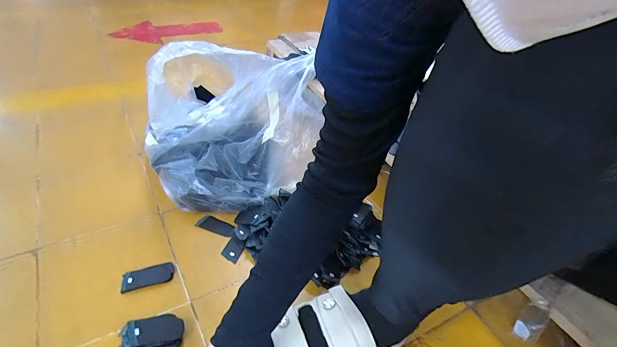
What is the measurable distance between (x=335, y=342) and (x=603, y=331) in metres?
0.33

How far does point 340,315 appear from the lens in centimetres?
42.1

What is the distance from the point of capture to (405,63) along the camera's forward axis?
25.5 cm

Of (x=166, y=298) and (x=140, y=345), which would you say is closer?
(x=140, y=345)

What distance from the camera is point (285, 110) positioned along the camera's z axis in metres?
0.62

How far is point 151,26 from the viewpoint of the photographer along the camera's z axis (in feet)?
4.70

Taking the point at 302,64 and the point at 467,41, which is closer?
the point at 467,41

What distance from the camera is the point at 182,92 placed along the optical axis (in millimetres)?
802

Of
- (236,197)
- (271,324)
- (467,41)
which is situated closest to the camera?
(467,41)

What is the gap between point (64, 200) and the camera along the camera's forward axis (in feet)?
1.99

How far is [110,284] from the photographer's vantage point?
1.626 feet

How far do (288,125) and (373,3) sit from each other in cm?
38.1

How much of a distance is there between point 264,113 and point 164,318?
0.38m

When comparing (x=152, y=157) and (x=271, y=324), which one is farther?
(x=152, y=157)

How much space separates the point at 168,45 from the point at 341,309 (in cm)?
50.0

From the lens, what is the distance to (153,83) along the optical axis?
1.758ft

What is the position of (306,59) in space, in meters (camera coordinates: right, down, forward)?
(-0.006, -0.213, 0.629)

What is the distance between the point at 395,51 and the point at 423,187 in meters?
0.11

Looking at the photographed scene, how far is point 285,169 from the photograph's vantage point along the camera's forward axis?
63.0cm

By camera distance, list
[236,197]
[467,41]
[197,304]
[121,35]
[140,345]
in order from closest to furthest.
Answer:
[467,41] < [140,345] < [197,304] < [236,197] < [121,35]

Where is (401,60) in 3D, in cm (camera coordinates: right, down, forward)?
(6.8, -8.4, 25.4)

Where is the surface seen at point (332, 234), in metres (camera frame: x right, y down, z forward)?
(0.028, 0.072, 0.398)

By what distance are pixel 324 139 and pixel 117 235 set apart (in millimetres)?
425
